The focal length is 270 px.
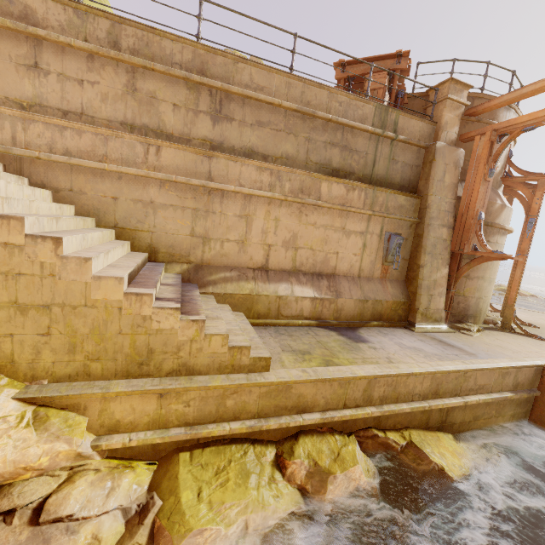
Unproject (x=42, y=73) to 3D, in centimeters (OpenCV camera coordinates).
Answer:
(-424, -366, 501)

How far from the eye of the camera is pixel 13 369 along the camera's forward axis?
3.27m

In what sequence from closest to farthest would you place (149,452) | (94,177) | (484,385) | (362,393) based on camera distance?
(149,452) → (362,393) → (94,177) → (484,385)

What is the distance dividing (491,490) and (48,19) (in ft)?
40.7

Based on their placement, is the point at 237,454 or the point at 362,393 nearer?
the point at 237,454

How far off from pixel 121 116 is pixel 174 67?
150 centimetres

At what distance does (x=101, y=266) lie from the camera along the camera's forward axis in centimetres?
375

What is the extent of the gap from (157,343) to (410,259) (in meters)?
7.32

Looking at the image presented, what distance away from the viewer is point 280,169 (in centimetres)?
648

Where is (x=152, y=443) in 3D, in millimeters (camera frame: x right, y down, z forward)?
(-1607, 2293, 3660)

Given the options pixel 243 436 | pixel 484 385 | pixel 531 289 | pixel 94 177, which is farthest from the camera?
pixel 531 289

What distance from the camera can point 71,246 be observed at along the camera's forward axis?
3467 millimetres

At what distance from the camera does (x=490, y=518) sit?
502 centimetres

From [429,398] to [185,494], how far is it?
4.66 m

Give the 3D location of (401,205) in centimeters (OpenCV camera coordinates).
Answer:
(367, -190, 776)

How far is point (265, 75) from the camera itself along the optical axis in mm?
6203

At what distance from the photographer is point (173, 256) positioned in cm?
610

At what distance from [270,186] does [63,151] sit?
4.14 metres

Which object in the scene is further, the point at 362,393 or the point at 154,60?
the point at 154,60

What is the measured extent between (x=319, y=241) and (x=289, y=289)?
153 centimetres

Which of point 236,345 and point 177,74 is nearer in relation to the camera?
point 236,345

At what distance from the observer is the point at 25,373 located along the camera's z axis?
10.9 feet

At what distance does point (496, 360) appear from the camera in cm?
610
